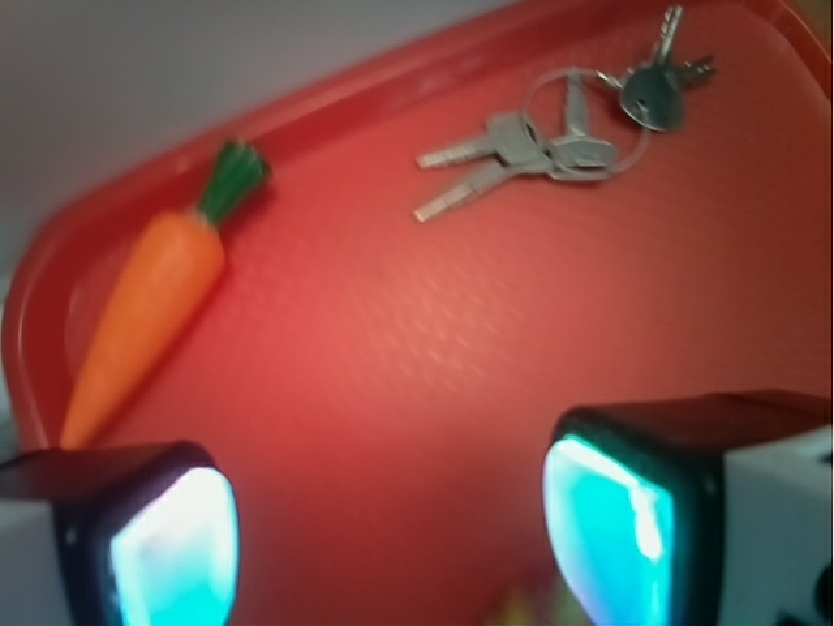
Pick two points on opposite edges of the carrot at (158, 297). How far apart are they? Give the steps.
Real span: about 3.0 cm
Edge pixels: (120, 276), (191, 316)
Apparent span = sqrt((191 - 120)^2 + (316 - 276)^2) = 81 px
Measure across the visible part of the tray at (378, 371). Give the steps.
Real span: about 18.9 cm
Edge pixels: (352, 70), (543, 525)
Apparent span = sqrt((543 - 352)^2 + (525 - 70)^2) = 493 px
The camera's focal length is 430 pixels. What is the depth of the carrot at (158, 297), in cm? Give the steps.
Depth = focal length * real span / apparent span = 430 * 3.0 / 81 = 15.9 cm
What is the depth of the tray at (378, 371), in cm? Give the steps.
Depth = focal length * real span / apparent span = 430 * 18.9 / 493 = 16.5 cm
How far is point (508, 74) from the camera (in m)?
0.18
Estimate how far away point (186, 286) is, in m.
0.15
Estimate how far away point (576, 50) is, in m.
0.18
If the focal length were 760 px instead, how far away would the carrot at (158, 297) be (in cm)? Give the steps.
Depth = focal length * real span / apparent span = 760 * 3.0 / 81 = 28.1 cm
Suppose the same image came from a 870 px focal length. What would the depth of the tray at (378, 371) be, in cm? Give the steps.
Depth = focal length * real span / apparent span = 870 * 18.9 / 493 = 33.4 cm
